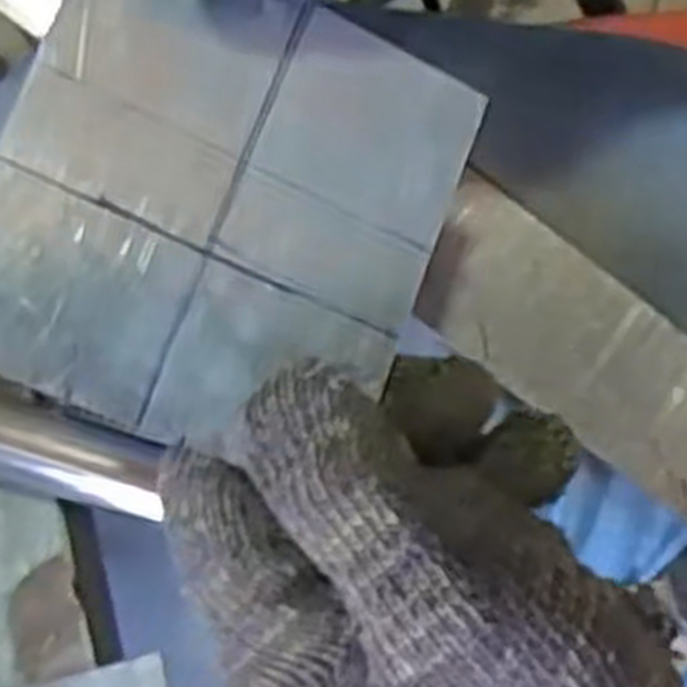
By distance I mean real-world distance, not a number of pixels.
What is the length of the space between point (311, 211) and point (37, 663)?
19.4 cm

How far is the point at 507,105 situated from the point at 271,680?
176 mm

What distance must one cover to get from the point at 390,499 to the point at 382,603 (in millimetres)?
20

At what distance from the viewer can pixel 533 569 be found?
0.24 m

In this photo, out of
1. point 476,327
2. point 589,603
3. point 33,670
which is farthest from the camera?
point 33,670

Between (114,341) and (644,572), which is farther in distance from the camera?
(644,572)

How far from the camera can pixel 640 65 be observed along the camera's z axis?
381 millimetres

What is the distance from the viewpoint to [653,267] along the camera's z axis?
0.35 metres

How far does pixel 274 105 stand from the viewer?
0.897 ft

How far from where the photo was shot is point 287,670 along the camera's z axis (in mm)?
251

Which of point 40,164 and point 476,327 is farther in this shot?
point 476,327

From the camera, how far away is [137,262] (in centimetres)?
26.3

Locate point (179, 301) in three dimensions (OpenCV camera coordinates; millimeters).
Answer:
(-34, -9, 265)

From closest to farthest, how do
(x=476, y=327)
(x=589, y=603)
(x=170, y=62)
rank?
1. (x=589, y=603)
2. (x=170, y=62)
3. (x=476, y=327)

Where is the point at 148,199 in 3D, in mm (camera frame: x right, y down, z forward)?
(-40, -30, 264)

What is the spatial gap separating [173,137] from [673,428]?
0.552ft

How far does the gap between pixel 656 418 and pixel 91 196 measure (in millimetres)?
174

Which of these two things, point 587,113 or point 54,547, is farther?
point 54,547

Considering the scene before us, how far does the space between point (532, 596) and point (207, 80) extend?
127mm

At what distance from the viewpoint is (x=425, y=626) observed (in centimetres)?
23.3

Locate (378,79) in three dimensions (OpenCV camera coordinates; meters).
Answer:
(0.008, -0.059, 0.281)

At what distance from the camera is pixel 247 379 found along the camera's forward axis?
0.27 meters

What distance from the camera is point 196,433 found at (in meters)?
0.26
